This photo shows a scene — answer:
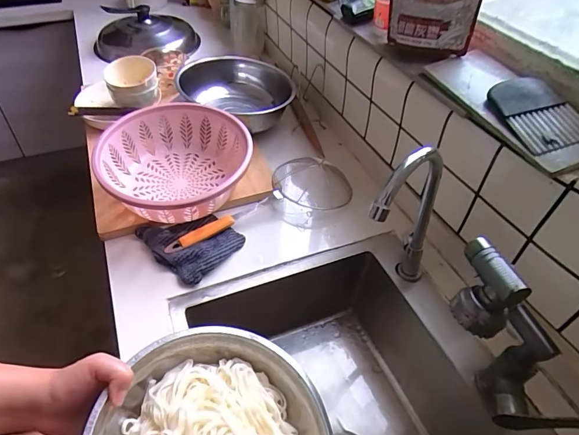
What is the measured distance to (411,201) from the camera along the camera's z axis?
850mm

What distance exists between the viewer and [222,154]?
0.887 m

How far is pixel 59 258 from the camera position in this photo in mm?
1631

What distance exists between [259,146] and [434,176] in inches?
18.09

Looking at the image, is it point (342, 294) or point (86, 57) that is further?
point (86, 57)

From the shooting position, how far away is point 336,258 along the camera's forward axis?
2.478 ft

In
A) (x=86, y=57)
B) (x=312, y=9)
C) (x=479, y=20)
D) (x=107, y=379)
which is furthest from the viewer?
(x=86, y=57)

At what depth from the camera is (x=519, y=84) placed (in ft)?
1.966

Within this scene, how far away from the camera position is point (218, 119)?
33.05 inches

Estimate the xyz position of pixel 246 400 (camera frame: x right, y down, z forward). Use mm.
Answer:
(-45, 183, 404)

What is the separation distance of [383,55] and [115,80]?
62.7cm

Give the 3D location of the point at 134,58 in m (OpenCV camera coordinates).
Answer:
(-0.408, -0.416, 1.005)

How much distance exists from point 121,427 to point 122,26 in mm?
1377

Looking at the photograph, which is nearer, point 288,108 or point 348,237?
point 348,237

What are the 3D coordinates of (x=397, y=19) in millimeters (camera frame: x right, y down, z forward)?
(189, -350, 713)

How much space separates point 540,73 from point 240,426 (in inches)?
25.35

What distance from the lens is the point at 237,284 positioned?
0.696 m

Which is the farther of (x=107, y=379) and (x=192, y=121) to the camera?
(x=192, y=121)

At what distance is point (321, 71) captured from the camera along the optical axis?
3.328ft

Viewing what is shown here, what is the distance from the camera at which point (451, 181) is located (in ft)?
2.202

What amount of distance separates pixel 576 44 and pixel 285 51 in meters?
0.806

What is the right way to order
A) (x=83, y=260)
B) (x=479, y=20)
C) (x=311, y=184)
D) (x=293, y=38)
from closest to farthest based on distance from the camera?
(x=479, y=20) → (x=311, y=184) → (x=293, y=38) → (x=83, y=260)

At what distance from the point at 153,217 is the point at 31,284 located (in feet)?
4.174
